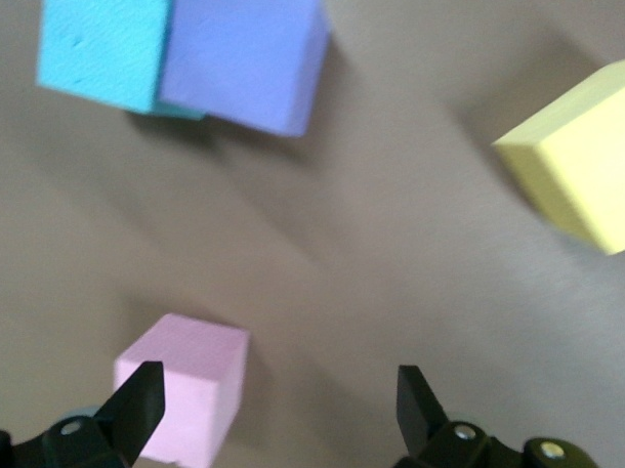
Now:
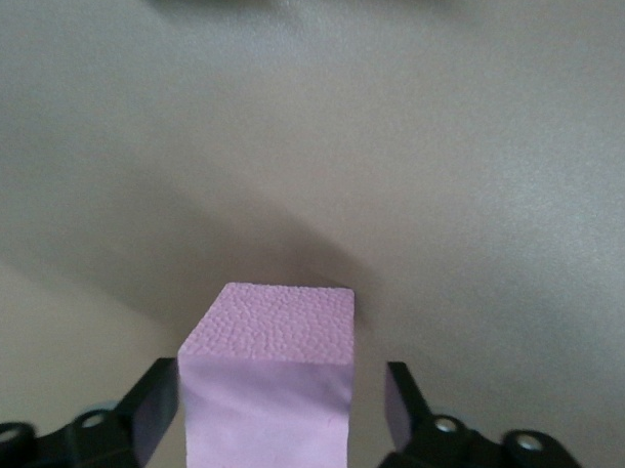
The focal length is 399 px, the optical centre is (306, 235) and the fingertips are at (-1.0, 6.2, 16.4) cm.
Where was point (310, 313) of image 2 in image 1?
[212, 344]
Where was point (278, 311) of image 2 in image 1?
[191, 340]
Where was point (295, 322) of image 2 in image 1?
[198, 349]
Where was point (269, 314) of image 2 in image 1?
[184, 341]
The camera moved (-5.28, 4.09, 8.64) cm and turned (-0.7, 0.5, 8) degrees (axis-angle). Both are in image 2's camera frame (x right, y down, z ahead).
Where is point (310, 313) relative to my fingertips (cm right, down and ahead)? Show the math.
In image 1: (212, 344)
Lens distortion: small
Corrected for the turn = (212, 344) rotated by (0.7, -0.5, -8) degrees = (224, 351)
Shift in x = 224 - 310 = -86 px
Pixels from centre = 224 - 306 = -82 px
Depth = (focal length * move right - pixels from centre * move ahead) / shift = (399 * (-5.28) - (-82) * 8.64) / (-86) = (-2106.72 - (-708.48)) / (-86) = -1398.24 / (-86) = 16.3 cm
Right of the camera = (x - centre x) * depth / focal length = (310 - 306) * 16.3 / 399 = 0.2 cm
Down from the camera = (y - centre y) * depth / focal length = (313 - 235) * 16.3 / 399 = 3.2 cm
Offset = (right, down, depth) - fingertips = (0.2, 3.2, 16.3) - (-1.0, 6.2, 16.4) = (1.2, -3.0, -0.1) cm
Between the fingers? no
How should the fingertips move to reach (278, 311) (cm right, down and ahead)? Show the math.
In image 1: (191, 340)
Lens distortion: small
Corrected for the turn = (191, 340) rotated by (0.7, -0.5, -8) degrees = (203, 350)
Shift in x = 203 - 278 = -75 px
Pixels from centre = 203 - 306 = -103 px
Depth = (focal length * move right - pixels from centre * move ahead) / shift = (399 * (-5.28) - (-103) * 8.64) / (-75) = (-2106.72 - (-889.92)) / (-75) = -1216.8 / (-75) = 16.2 cm
Right of the camera = (x - centre x) * depth / focal length = (278 - 306) * 16.2 / 399 = -1.1 cm
Down from the camera = (y - centre y) * depth / focal length = (311 - 235) * 16.2 / 399 = 3.1 cm
Offset = (right, down, depth) - fingertips = (-1.1, 3.1, 16.2) - (-1.0, 6.2, 16.4) = (-0.1, -3.1, -0.2) cm
Between the fingers? no
